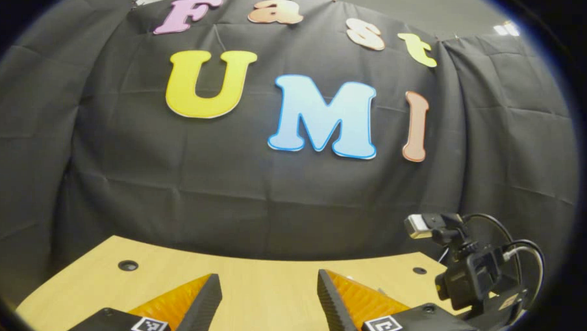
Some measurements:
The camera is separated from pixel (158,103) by 0.695 m.
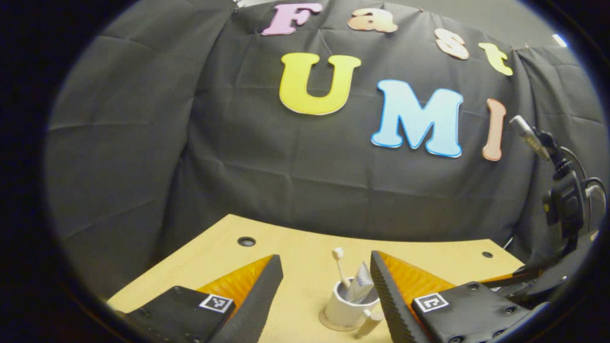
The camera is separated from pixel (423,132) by 0.705 m.
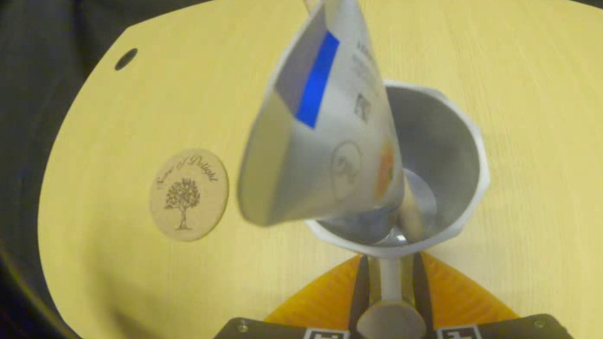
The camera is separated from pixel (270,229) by 0.196 m.
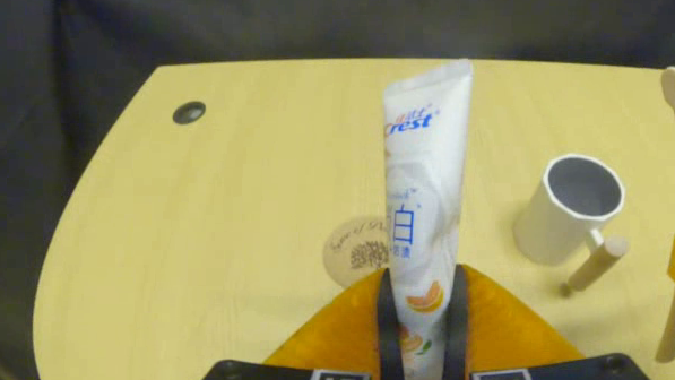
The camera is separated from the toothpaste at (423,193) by 0.107 m.
